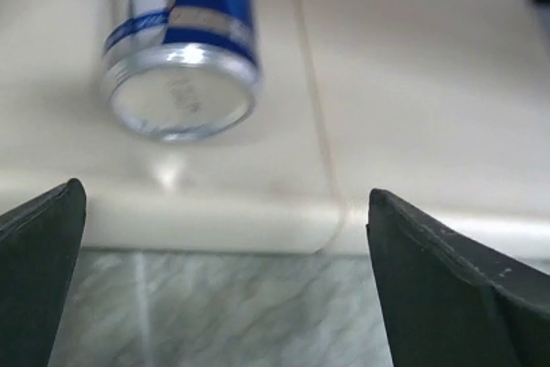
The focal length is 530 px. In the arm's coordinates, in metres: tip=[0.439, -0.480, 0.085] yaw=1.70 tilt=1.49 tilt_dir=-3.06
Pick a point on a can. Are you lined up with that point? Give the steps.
Can: at (182, 74)
Going straight down, the gripper lands at: (147, 265)
Gap right in the picture ≈ -0.018 m (measured parallel to the ground, though from here the point appears right of the landing spot)
Gap up in the picture ≈ 0.034 m
Picture right, in the arm's axes = (cos(yaw), sin(yaw)) = (cos(1.70), sin(1.70)) = (-0.129, 0.992)
Picture up, in the arm's axes = (-sin(yaw), cos(yaw)) = (-0.992, -0.129)
Move = gap right × picture right + gap up × picture up = -0.018 × (-0.129, 0.992) + 0.034 × (-0.992, -0.129) = (-0.031, -0.022) m
Target = tip + move = (0.439, -0.480) + (-0.031, -0.022) = (0.408, -0.502) m
Distance to move = √((-0.031)² + (-0.022)²) = 0.038 m
Lined up (within 0.02 m)? 0.038 ≥ 0.02, so no
